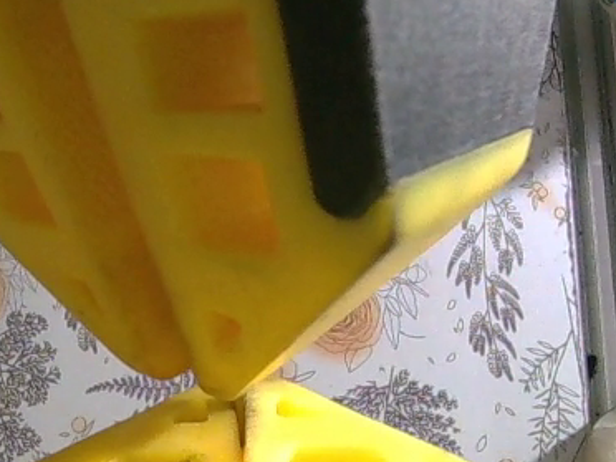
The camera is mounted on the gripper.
How much distance separates the camera from the spot at pixel (120, 30) (mm)?
It's 45mm away.

Can you tell how far the spot at pixel (565, 283) is from the camera (mm)?
That's 329mm.

What's the camera's distance to the spot at pixel (371, 350) (mm)?
324mm or so.

